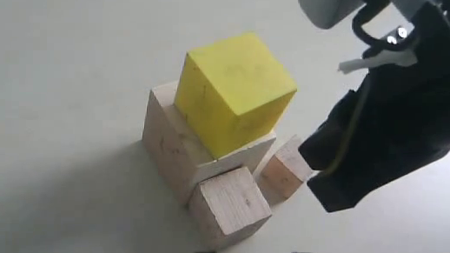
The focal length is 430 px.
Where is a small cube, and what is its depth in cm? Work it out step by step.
Location: (229, 209)
Edges: (198, 223), (259, 191)
Size in pixels = √((259 - 198)² + (223 - 191)²) = 69 px
True size ≈ 6.1 cm
Distance from the camera = focal length × true size / size in pixels = 430 × 6.1 / 69 = 38.0 cm
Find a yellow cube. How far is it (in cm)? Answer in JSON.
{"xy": [234, 91], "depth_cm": 29.4}
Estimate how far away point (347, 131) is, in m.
0.28
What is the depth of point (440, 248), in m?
0.47
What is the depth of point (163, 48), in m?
0.48
